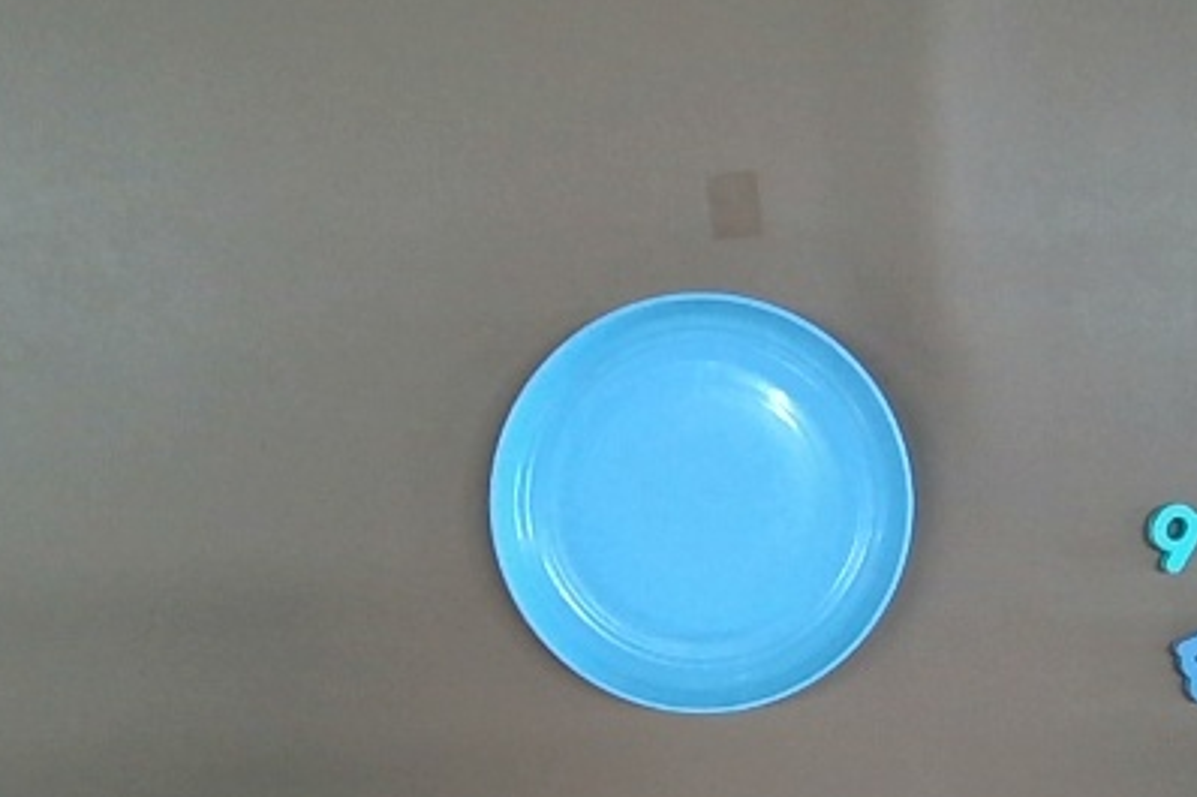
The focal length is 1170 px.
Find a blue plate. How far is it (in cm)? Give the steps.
Position in the image: (705, 485)
Edge pixels: (491, 502), (912, 502)
Apparent size = 912 − 491 = 421 px
True size ≈ 19.9 cm
Distance from the camera = focal length × true size / apparent size = 1170 × 19.9 / 421 = 55.3 cm
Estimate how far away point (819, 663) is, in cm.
56.4
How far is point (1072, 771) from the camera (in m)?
0.597
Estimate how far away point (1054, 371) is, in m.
0.566
